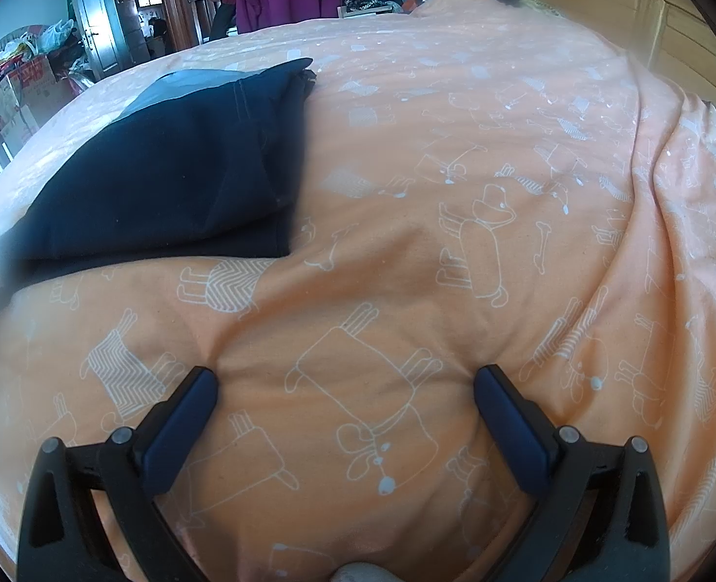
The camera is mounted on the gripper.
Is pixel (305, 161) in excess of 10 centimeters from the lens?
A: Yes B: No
A: Yes

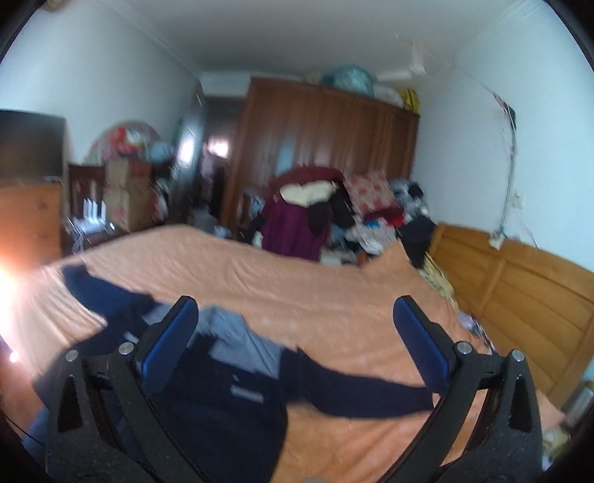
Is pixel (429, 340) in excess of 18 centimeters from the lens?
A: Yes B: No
B: No

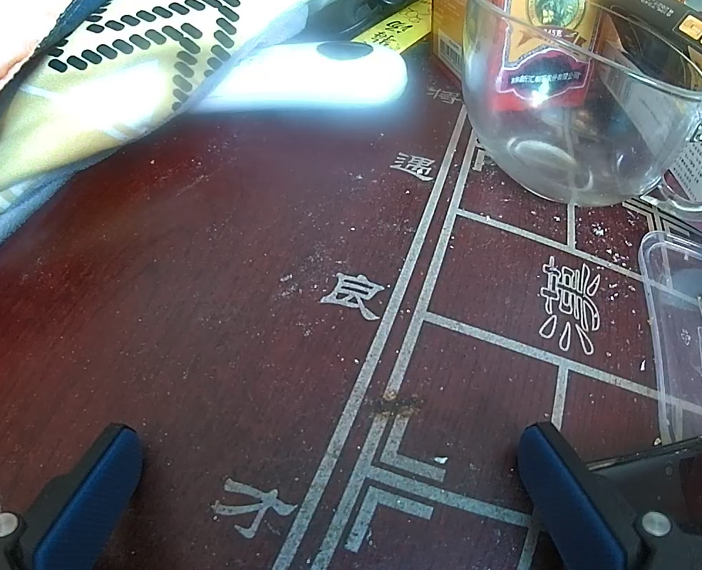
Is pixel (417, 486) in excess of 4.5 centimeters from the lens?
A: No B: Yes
B: Yes

